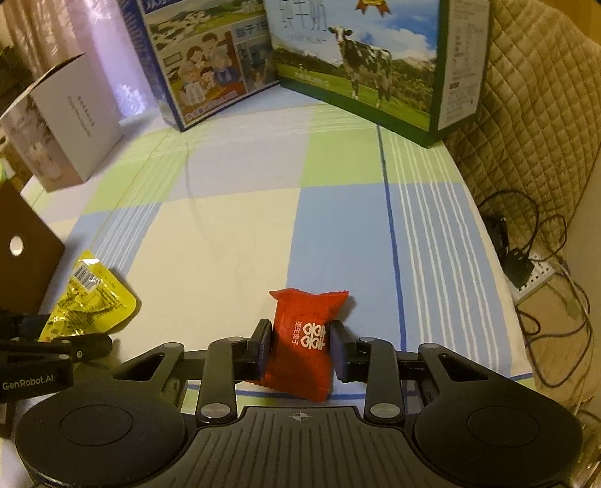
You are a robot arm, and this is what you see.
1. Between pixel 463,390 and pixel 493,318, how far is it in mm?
131 mm.
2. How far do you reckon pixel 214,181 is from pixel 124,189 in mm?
134 mm.
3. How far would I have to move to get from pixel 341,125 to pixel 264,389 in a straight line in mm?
283 mm.
